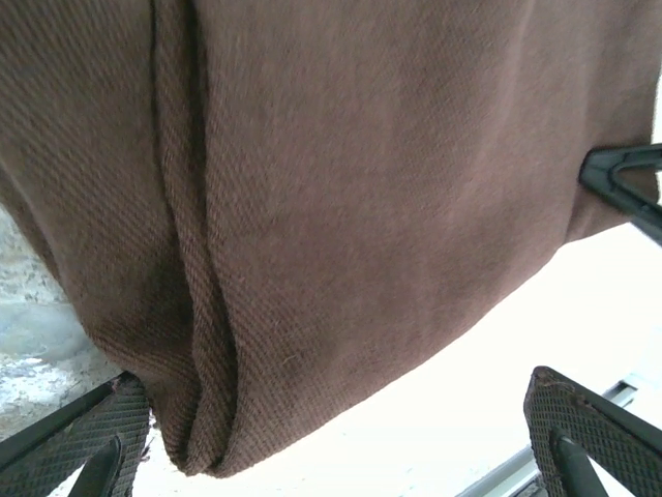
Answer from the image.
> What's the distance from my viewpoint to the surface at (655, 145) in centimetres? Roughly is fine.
approx. 18 cm
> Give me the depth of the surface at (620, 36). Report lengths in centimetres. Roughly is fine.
approx. 18 cm
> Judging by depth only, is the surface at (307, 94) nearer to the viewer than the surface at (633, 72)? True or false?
true
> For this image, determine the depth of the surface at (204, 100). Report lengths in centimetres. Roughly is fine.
approx. 8 cm
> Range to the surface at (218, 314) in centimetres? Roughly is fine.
approx. 9 cm
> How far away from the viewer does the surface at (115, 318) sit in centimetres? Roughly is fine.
approx. 8 cm
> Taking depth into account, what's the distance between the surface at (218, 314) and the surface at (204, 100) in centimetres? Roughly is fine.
approx. 4 cm
